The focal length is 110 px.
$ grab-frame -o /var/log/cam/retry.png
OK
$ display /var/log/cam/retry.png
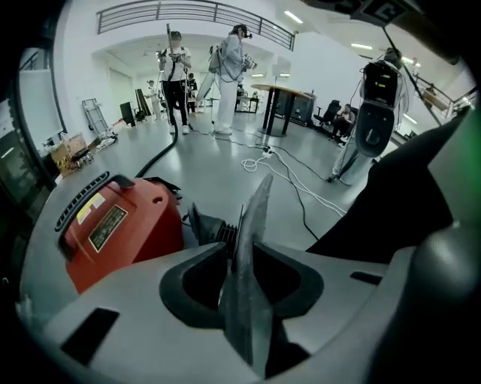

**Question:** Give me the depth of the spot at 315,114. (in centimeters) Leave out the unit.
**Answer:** 317

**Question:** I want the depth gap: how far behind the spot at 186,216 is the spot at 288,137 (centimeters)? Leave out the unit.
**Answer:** 136

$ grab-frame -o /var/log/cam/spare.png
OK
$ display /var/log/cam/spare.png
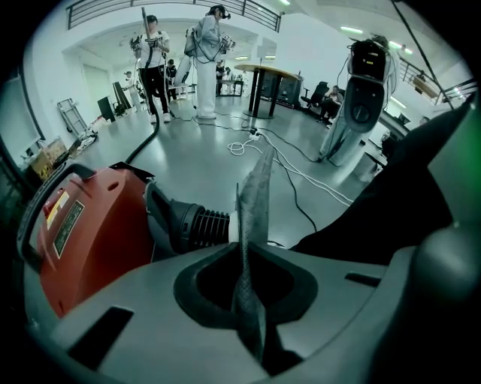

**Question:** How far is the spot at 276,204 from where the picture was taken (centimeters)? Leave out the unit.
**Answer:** 62

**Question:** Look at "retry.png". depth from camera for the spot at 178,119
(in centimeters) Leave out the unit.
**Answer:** 242

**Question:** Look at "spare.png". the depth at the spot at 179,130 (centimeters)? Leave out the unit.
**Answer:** 118

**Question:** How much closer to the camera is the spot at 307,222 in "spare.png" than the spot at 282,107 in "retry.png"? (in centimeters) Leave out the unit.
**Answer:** 305

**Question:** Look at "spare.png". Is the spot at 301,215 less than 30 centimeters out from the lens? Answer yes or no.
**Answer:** no

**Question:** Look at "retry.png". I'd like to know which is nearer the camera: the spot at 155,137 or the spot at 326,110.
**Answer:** spot at 155,137

